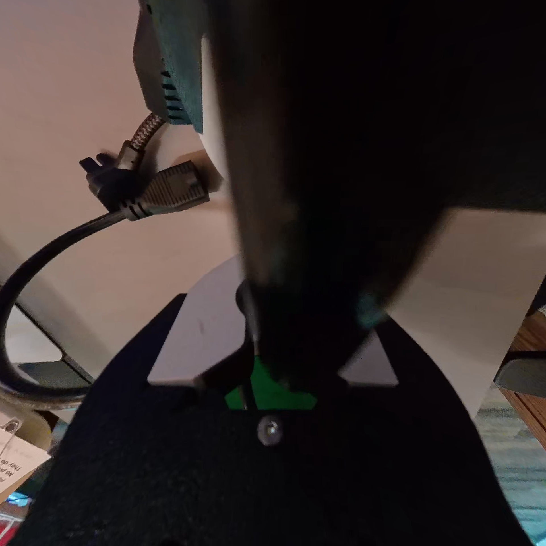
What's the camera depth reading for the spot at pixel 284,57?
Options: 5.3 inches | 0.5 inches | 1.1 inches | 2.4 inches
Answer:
1.1 inches
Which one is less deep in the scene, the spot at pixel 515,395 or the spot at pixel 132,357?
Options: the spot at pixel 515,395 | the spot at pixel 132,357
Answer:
the spot at pixel 132,357
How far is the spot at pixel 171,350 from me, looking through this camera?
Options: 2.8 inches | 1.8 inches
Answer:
2.8 inches
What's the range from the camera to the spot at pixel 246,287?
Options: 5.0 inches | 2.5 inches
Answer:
2.5 inches
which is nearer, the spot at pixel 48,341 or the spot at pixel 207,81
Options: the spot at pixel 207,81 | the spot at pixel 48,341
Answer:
the spot at pixel 207,81
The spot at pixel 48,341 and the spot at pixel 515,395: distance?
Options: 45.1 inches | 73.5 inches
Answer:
45.1 inches
